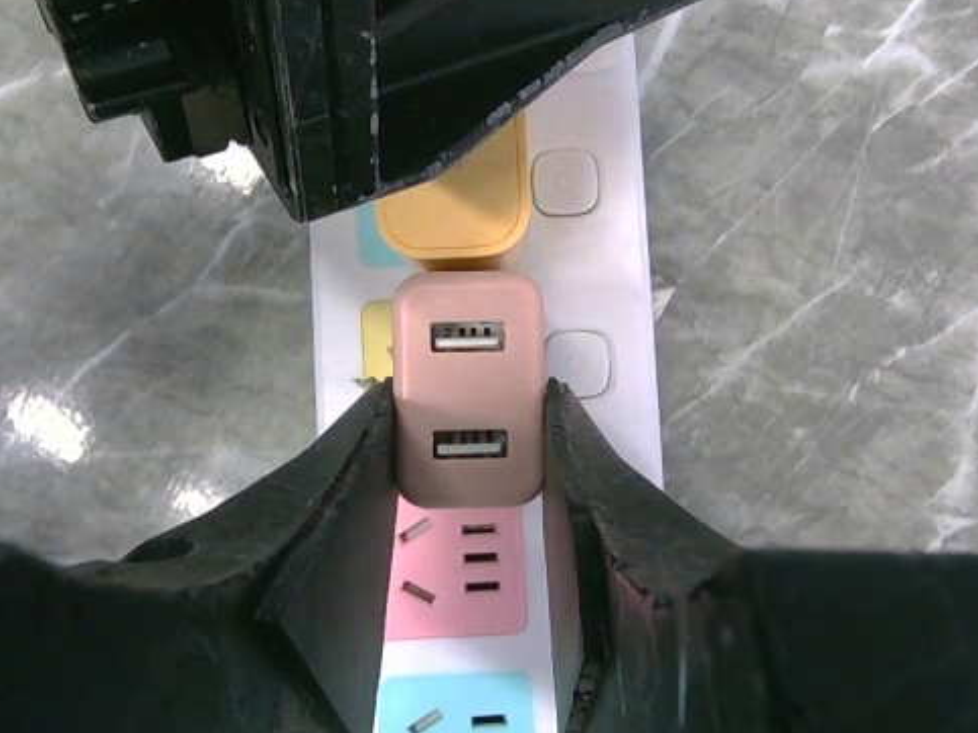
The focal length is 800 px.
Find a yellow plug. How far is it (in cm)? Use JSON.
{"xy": [472, 211], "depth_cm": 13.7}
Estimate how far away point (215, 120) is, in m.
0.091
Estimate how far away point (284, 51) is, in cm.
7.6
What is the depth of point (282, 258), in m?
0.213
